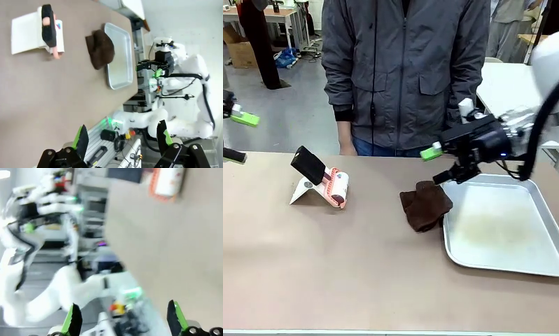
[request] How far off is the table at (x=175, y=250) from whoever took this picture?
[reply] I'd say 0.38 m.
[request] How far off is pixel (x=188, y=197) from whoever took this picture?
[reply] I'd say 0.32 m.
[request] How far off is pixel (x=109, y=270) from whoever took this picture?
[reply] I'd say 2.37 m.
[request] How far off is pixel (x=138, y=293) from whoever took this picture?
[reply] I'd say 0.77 m.
[request] How far off is pixel (x=172, y=204) from whoever took this picture?
[reply] I'd say 0.38 m.
